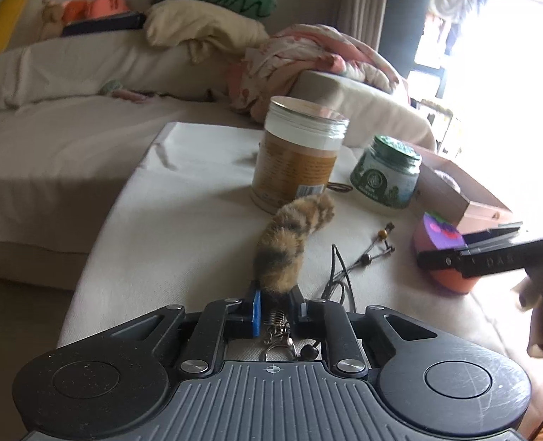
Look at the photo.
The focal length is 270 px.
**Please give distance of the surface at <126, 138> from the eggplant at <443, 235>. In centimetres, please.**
59.2

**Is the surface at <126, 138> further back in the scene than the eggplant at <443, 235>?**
yes

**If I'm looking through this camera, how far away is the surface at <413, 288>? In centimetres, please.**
21.5

